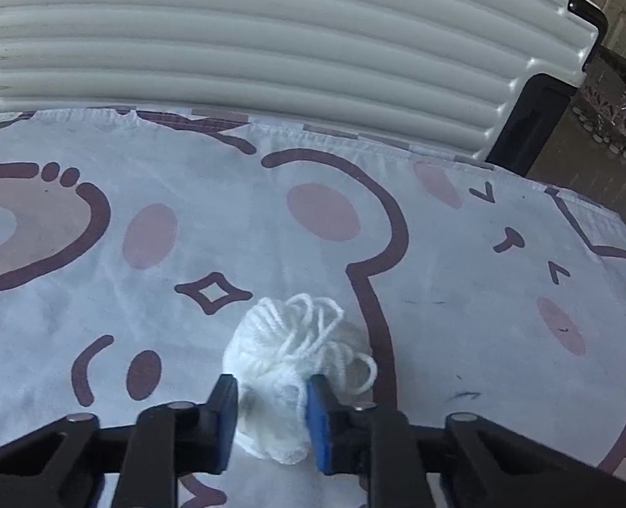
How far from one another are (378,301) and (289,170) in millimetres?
108

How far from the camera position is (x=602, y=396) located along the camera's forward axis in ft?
0.776

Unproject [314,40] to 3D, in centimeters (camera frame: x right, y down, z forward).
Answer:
(0.3, -14.8, 29.3)

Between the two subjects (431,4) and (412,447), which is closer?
(412,447)

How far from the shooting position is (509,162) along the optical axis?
0.394m

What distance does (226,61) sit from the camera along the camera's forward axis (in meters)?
0.297

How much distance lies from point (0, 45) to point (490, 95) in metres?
0.376

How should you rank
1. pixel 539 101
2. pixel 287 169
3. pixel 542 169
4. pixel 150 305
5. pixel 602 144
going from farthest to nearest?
1. pixel 602 144
2. pixel 542 169
3. pixel 539 101
4. pixel 287 169
5. pixel 150 305

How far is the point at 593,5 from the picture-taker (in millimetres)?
289

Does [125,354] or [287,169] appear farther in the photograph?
[287,169]

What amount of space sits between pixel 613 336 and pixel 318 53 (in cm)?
29.2

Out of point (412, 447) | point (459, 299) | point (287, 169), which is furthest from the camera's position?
point (287, 169)

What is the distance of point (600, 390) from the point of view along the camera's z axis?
9.45 inches

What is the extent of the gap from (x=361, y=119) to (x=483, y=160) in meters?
0.124

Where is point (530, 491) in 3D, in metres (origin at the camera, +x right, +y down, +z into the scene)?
(0.037, 0.039, 0.063)

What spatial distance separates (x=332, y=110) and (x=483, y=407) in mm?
234

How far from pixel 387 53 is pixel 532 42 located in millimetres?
120

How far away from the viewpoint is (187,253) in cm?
23.6

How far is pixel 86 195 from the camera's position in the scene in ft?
0.810

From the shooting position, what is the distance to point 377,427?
9.2cm

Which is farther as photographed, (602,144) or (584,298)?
(602,144)

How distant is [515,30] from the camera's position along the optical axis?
0.969 ft

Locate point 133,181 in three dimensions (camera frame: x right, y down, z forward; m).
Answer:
(-0.107, -0.045, 0.260)
